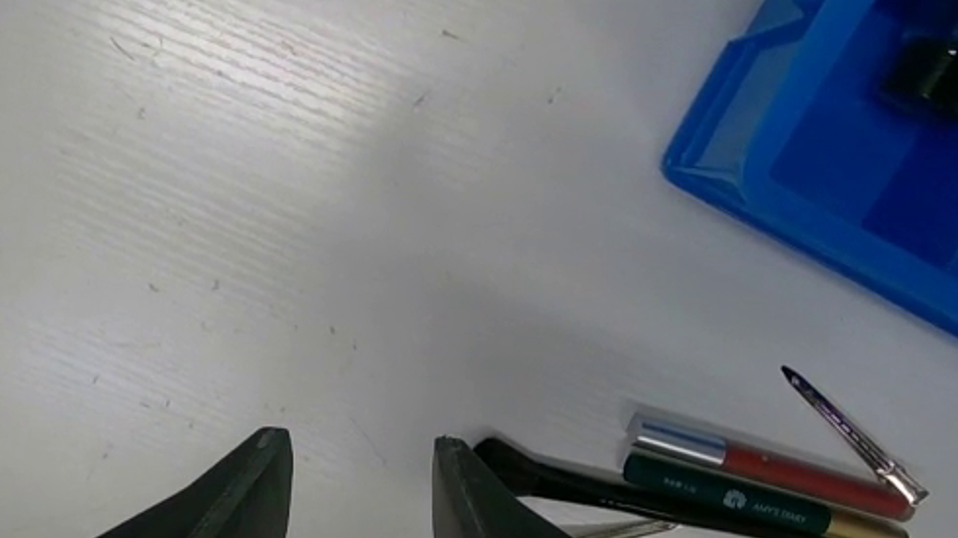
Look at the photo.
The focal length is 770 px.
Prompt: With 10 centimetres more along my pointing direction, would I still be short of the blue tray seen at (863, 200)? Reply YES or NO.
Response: YES

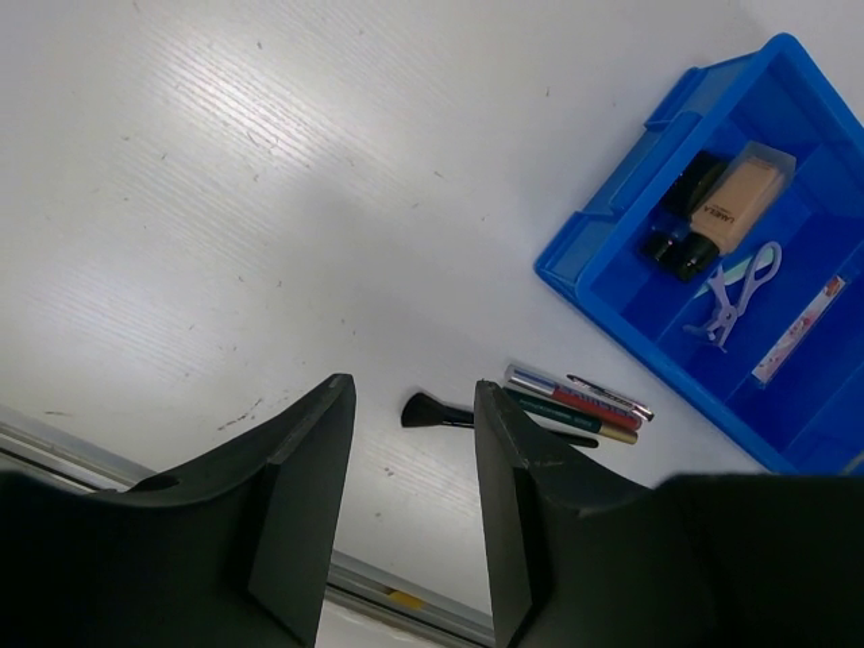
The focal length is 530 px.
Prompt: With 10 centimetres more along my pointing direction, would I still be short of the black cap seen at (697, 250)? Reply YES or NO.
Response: YES

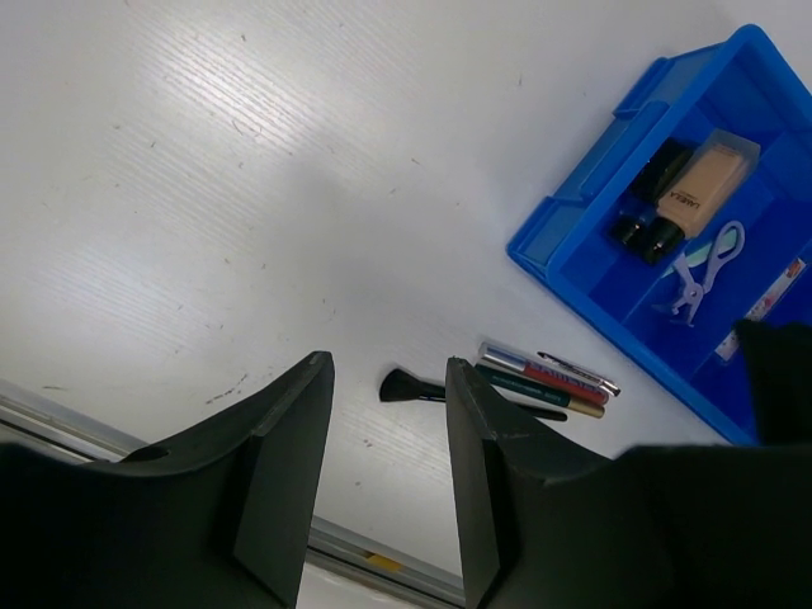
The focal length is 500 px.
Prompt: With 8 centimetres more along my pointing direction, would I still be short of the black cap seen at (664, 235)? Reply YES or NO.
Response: YES

